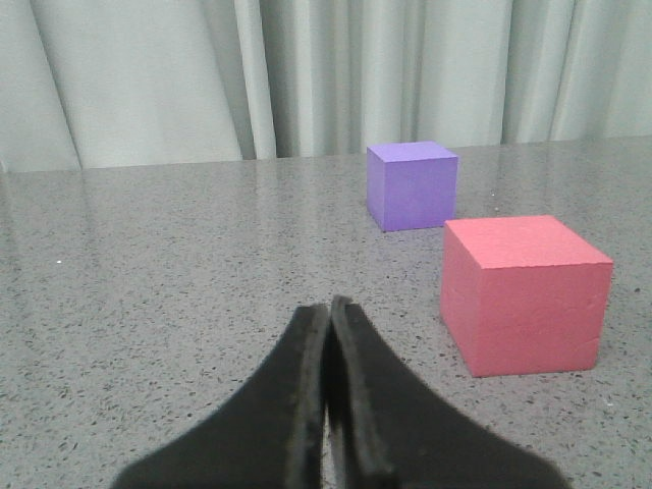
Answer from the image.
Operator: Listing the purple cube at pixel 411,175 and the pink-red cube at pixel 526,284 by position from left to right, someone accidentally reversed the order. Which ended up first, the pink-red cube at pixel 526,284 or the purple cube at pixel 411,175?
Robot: the pink-red cube
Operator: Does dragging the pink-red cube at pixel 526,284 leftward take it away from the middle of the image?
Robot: no
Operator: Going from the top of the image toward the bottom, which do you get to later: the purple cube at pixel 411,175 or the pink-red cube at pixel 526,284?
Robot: the pink-red cube
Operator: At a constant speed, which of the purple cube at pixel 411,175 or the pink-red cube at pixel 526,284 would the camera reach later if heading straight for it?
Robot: the purple cube
